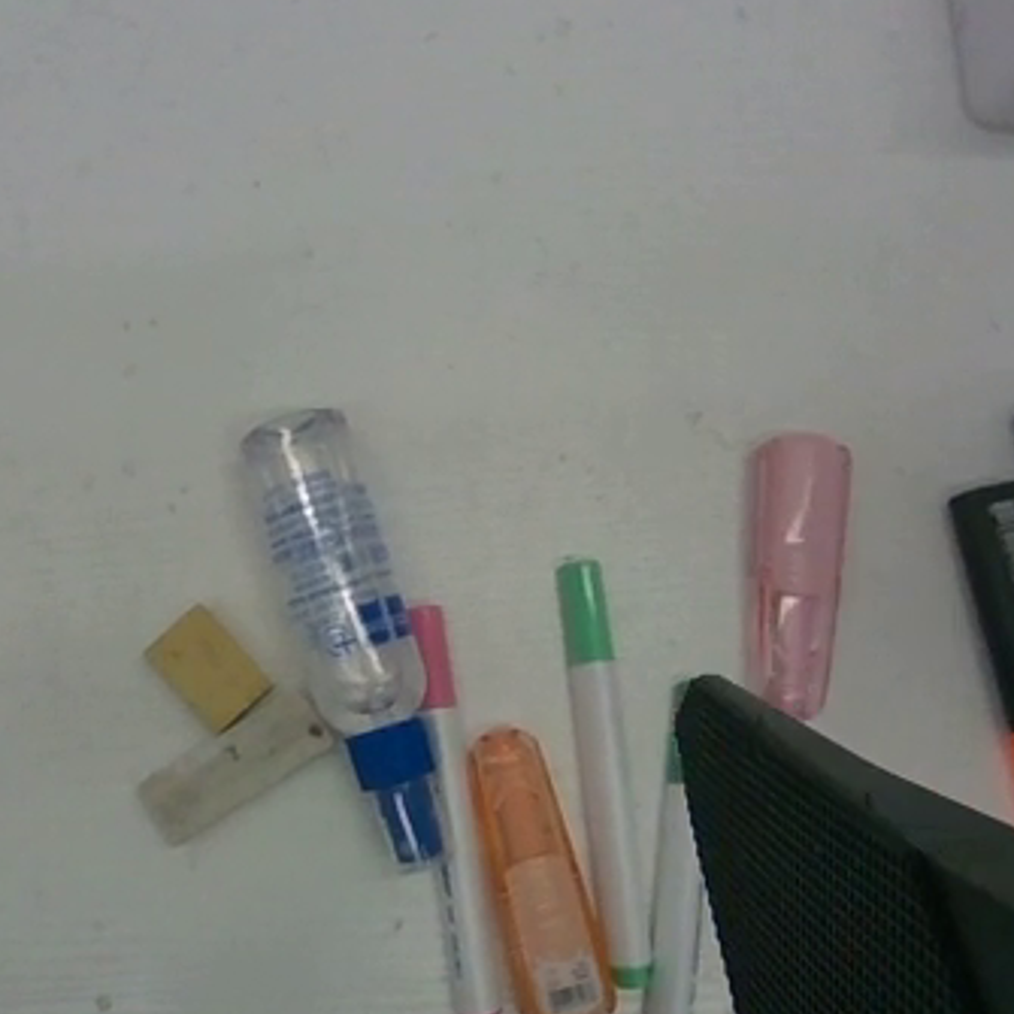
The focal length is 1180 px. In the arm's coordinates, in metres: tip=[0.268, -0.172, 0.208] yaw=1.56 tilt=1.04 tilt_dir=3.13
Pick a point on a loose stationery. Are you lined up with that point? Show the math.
Loose stationery: pixel (600, 779)
Going straight down, the gripper lands at: (332, 794)
Offset right in the picture ≈ 0.077 m
Offset up in the picture ≈ 0.005 m
Picture right, in the arm's axes = (cos(yaw), sin(yaw)) = (cos(1.56), sin(1.56)) = (0.011, 1.000)
Picture up, in the arm's axes = (-sin(yaw), cos(yaw)) = (-1.000, 0.011)
Move = offset right * picture right + offset up * picture up = 0.077 * (0.011, 1.000) + 0.005 * (-1.000, 0.011) = (-0.004, 0.077) m
New position = tip + move = (0.268, -0.172) + (-0.004, 0.077) = (0.264, -0.095) m
Length of the move = sqrt((-0.004)^2 + 0.077^2) = 0.077 m
Lined up (within 0.02 m)? 0.077 >= 0.02, so no
